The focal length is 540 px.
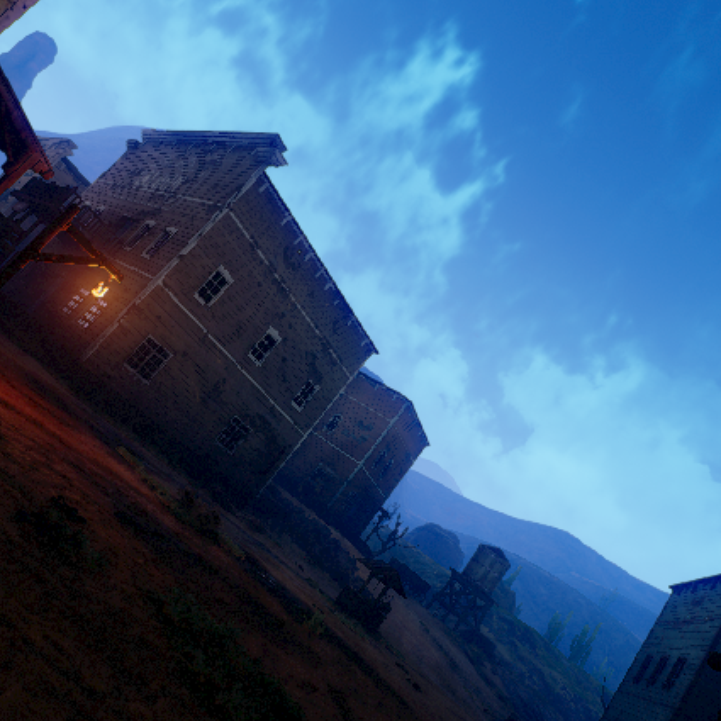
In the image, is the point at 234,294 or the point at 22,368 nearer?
the point at 22,368

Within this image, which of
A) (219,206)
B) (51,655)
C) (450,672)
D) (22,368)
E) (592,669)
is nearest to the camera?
(51,655)

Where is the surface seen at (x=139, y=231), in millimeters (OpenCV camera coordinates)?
(-9844, -5703, 23150)

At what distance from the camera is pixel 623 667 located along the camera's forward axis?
243 ft

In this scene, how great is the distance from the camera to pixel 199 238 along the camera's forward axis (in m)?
20.5

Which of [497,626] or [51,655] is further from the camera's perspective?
[497,626]

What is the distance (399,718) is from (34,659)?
8.32m

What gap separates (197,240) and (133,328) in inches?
165

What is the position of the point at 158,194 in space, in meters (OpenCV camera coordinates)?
(-9.57, -7.79, 24.66)

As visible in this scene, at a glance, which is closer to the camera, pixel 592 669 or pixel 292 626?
pixel 292 626

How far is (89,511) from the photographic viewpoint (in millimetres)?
6558

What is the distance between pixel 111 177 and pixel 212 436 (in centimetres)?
1636

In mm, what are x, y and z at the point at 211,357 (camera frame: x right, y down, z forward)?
(-6489, -157, 22607)

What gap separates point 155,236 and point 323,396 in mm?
11511

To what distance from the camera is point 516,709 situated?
112 feet

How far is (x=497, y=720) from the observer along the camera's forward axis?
25.4m

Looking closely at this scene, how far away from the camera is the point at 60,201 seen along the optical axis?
20201 mm

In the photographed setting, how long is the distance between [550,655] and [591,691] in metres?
4.39

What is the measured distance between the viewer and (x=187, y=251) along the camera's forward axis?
20.3 metres

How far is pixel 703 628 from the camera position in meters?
24.0

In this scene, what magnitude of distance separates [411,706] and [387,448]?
3107 cm

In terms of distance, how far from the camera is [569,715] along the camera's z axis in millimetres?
43759

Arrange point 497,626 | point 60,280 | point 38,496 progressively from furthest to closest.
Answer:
point 497,626
point 60,280
point 38,496
